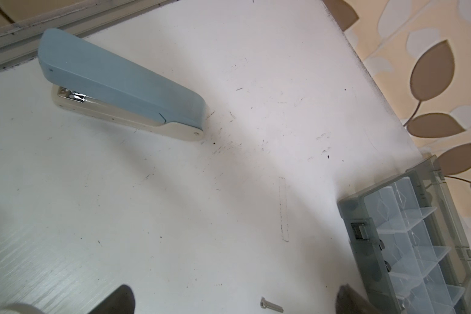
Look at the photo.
The grey-blue stapler is fixed in place; which horizontal direction should the screw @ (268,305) be shifted to reach it? Answer: Left
is the screw closer to the camera than the grey-blue stapler or farther? one word please Answer: Farther
To get to the screw, what vertical direction in the photo does the grey-blue stapler need to move in? Answer: Down
